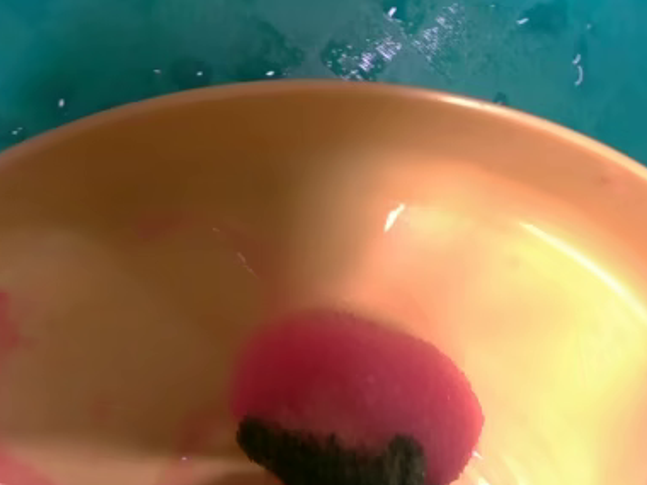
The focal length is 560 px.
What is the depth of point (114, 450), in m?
0.092
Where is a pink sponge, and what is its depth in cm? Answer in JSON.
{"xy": [339, 376], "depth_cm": 8.4}
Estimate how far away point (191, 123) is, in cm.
7.7
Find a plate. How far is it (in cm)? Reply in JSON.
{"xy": [33, 322], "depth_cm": 8.5}
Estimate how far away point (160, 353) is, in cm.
8.9
